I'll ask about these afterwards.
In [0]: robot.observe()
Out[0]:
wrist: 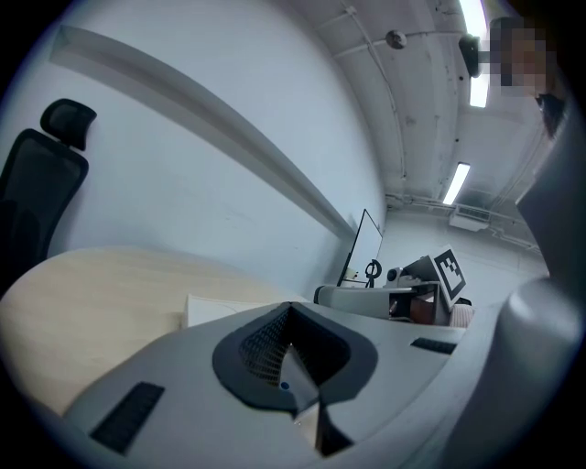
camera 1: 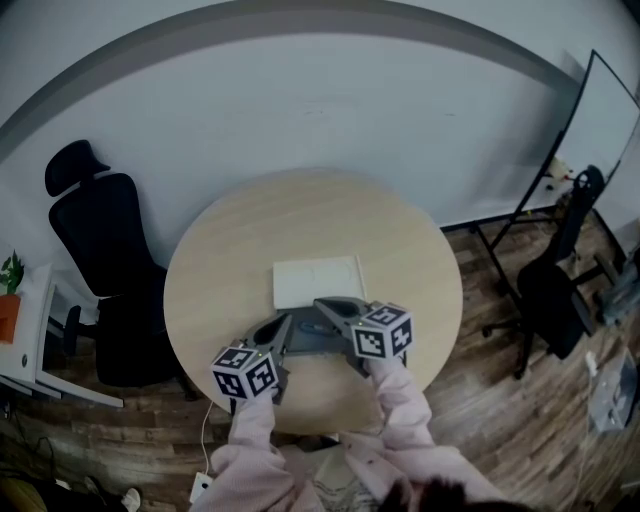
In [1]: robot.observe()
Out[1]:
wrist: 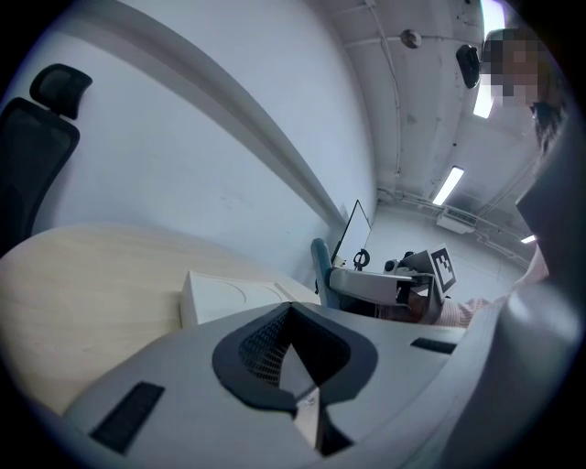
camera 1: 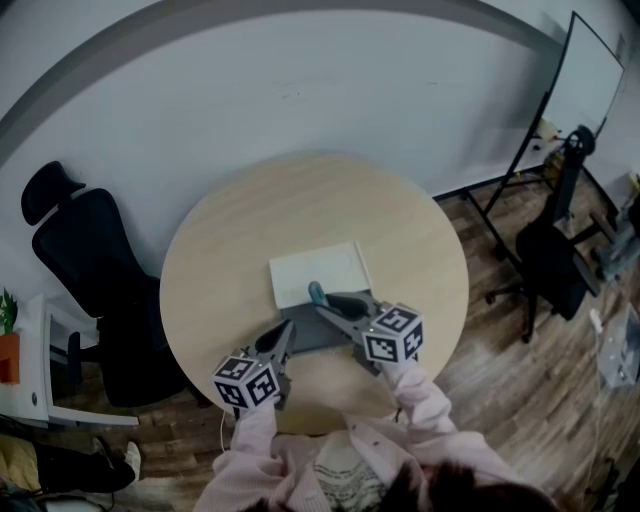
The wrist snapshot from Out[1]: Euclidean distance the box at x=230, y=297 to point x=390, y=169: 3.49m
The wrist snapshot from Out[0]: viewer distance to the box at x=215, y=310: 0.25m
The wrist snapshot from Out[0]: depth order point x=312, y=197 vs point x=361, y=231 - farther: Point x=361, y=231
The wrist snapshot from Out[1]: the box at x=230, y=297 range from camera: 0.24m
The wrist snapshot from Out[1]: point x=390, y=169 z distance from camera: 2.46m
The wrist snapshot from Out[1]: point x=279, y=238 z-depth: 1.24m
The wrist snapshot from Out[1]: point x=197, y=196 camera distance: 0.63m
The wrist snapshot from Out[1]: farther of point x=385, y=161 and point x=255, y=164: Point x=385, y=161
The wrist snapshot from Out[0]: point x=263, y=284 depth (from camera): 0.75m
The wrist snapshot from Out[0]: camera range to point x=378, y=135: 1.82m
